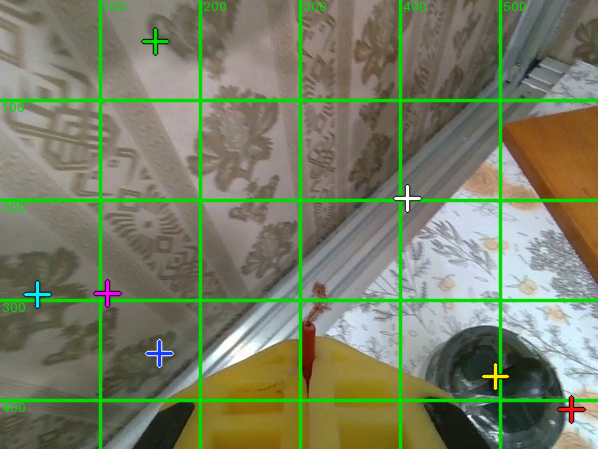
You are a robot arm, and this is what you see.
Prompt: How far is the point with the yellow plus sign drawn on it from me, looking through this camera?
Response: 17.8cm

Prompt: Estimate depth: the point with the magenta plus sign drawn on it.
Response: 21.2cm

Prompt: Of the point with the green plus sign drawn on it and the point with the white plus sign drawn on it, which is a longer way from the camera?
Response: the point with the white plus sign drawn on it

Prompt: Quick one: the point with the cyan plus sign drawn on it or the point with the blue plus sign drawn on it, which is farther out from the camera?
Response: the point with the blue plus sign drawn on it

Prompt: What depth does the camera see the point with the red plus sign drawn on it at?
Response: 26.5cm

